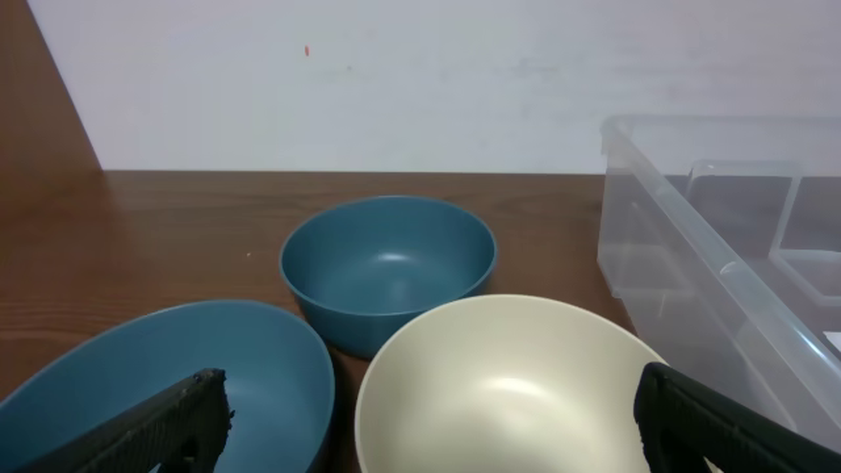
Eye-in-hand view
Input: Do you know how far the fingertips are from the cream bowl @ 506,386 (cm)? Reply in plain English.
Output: Distance from the claw tips to the cream bowl @ 506,386 is estimated at 20.7 cm.
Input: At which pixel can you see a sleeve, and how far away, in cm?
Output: I can't see the sleeve here.
